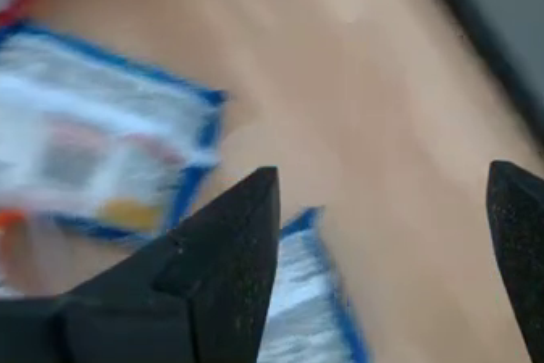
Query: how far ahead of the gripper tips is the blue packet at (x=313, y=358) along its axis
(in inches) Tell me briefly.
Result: Around 5.2 inches to go.
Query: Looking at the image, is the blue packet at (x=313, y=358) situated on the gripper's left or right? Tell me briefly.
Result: Left, as far as I can tell.
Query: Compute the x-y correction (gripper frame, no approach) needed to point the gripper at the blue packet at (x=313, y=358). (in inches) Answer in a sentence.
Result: Move the gripper 0.9 inches to the left and 7.4 inches down.
